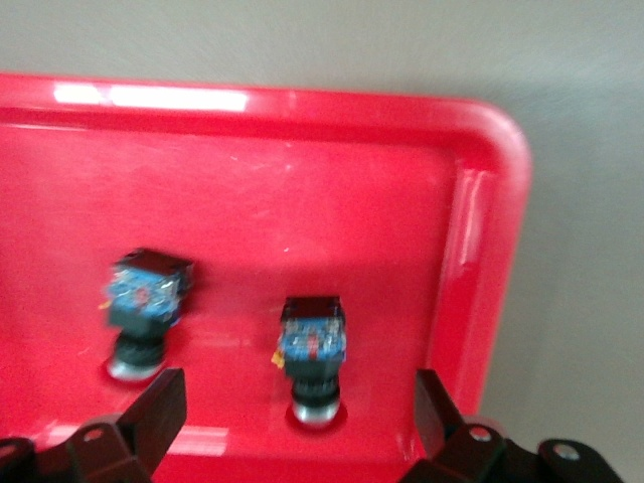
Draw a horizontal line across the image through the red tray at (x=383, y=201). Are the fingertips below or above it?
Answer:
below
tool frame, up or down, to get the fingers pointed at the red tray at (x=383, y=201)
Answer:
up
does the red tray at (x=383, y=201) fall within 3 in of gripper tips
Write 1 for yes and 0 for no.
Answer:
0
